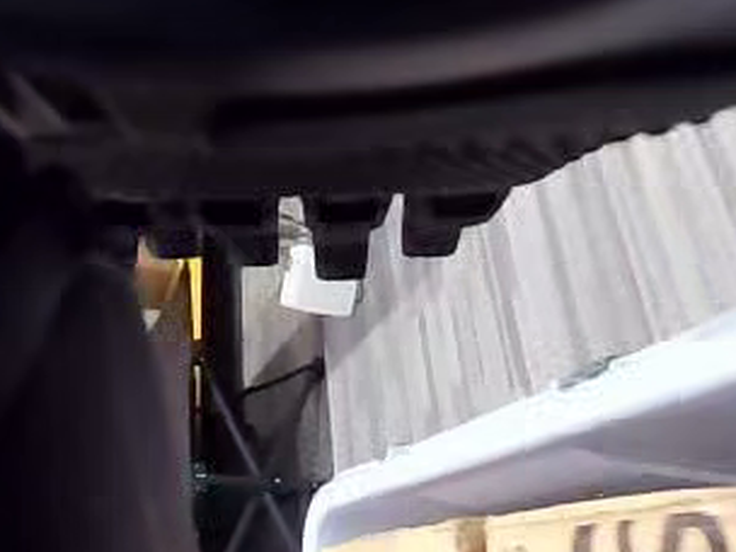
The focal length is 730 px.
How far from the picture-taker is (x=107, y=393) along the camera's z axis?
58 mm

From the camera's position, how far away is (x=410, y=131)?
6.4 cm

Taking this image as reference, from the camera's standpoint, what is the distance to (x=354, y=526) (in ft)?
1.151

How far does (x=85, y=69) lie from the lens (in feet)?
0.159

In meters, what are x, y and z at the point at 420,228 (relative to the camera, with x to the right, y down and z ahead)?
(0.008, -0.008, 0.130)

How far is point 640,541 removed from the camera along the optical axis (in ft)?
0.761

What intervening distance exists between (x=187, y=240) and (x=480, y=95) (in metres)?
0.068

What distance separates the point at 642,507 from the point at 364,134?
0.205 m

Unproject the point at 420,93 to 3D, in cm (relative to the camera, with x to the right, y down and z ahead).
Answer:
(0.4, -1.4, 5.8)

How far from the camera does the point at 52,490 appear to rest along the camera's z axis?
0.052 metres

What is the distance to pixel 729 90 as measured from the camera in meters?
0.071

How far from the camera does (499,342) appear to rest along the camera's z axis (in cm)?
113.3

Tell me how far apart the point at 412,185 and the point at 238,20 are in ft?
0.113

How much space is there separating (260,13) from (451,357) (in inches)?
47.34

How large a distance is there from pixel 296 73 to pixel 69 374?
29 millimetres

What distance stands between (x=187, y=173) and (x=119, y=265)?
0.41 inches

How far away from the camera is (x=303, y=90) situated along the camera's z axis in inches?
2.16

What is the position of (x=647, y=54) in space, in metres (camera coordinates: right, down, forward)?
(0.020, -0.016, 0.060)
